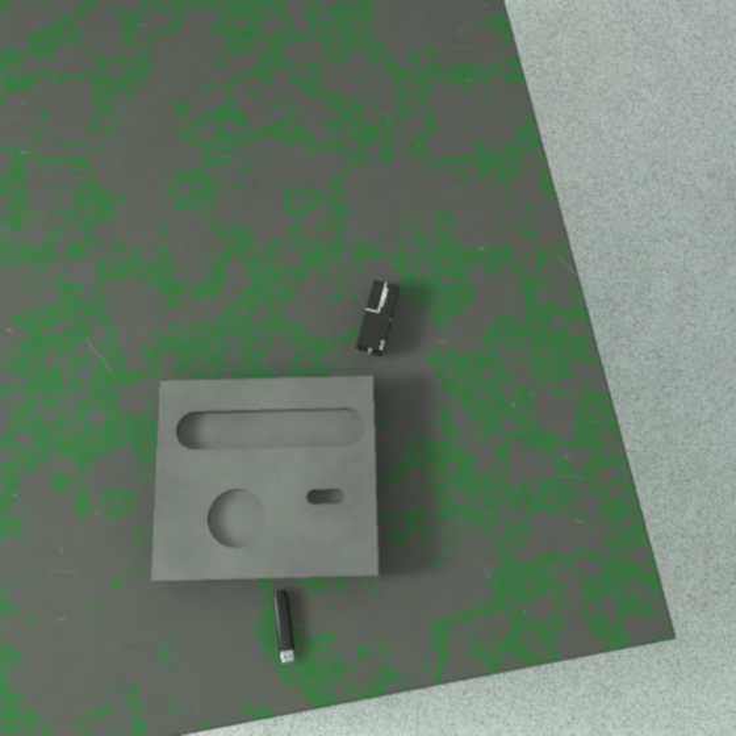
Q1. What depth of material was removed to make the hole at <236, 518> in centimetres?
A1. 0.5

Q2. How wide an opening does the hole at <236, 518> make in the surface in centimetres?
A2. 3.9

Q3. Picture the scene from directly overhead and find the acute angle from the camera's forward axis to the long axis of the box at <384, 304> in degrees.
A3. 15

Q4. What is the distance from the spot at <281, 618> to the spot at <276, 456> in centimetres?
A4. 10.7

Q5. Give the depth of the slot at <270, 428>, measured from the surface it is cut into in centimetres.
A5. 0.8

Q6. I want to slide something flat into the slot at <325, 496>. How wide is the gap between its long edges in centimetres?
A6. 1.0

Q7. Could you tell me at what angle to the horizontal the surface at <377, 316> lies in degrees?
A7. 0

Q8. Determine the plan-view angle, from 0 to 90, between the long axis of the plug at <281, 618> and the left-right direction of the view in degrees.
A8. 81

